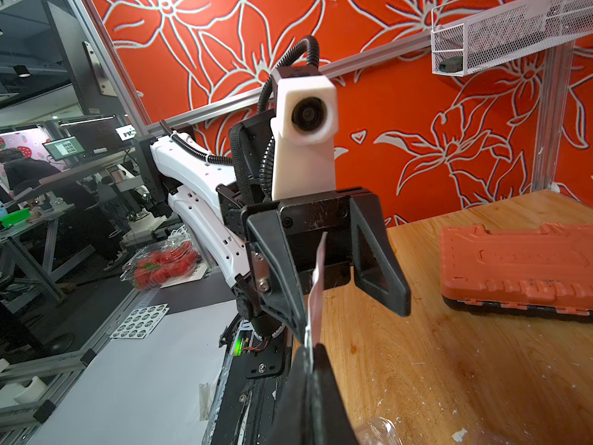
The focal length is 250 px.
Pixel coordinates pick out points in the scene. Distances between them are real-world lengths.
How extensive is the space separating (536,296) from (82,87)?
99.9 cm

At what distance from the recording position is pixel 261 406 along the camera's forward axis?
0.415 metres

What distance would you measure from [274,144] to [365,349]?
0.384 metres

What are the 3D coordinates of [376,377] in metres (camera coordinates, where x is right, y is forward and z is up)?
(0.127, 0.392, -0.228)

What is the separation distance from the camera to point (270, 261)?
0.512 feet

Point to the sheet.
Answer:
(317, 277)

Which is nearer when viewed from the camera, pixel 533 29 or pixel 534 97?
pixel 533 29

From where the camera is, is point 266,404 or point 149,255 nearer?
point 266,404

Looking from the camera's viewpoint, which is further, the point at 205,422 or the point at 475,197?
the point at 475,197

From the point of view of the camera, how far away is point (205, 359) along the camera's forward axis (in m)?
0.536

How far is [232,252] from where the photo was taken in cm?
46.0

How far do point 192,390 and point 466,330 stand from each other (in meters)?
0.500

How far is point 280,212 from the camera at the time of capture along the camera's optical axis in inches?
7.27

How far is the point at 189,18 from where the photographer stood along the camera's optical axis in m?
0.585

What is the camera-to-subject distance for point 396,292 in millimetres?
142

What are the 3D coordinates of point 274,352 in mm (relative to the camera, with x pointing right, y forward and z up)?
(-40, 485, -232)

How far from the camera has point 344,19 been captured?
563mm

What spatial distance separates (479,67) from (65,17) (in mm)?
908
